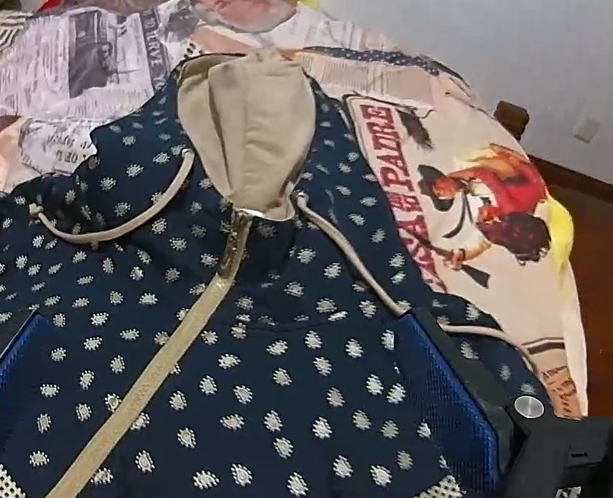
What's farther from the viewpoint: the zipper at (142, 384) or the spot at pixel (15, 44)?
spot at pixel (15, 44)
distance from camera to the bed at (470, 203)? Measure in cm. Leave out the unit.
42.2
Give me the range from the camera to the spot at pixel (136, 308). Measure in cm. Leave out the unit.
28.9
I need the actual distance from the hoodie at (216, 371) to the zipper at (142, 384), not the on-screen one. Measure in cm. Leave out the unit.
4.5
the depth at the hoodie at (216, 371)? Measure in cm. Leave out the unit.
26.1
What's the length of the vector from the spot at pixel (15, 44) to the bed at (470, 203)? Measure in cm. Leave out the unit.
64.2
How far off is the spot at pixel (125, 154) from whoever took this picture? Measure in cm. Leave out the unit.
30.5
